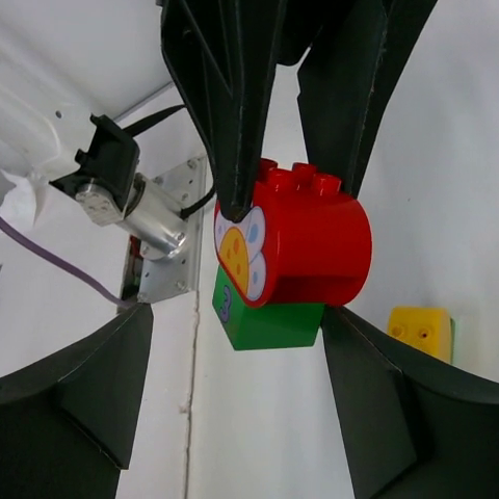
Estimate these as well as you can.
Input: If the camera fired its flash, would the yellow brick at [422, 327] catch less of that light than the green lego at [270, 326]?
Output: Yes
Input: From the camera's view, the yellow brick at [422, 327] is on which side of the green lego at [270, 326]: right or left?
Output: Right
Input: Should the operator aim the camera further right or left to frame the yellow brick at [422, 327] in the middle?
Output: Right
